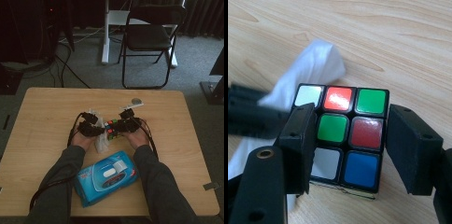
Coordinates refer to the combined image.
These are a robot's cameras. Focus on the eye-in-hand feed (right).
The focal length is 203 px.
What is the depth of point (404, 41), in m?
0.19
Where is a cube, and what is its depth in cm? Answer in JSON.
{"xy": [341, 128], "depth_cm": 9.6}
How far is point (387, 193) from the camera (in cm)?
14.0
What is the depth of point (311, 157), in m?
0.09
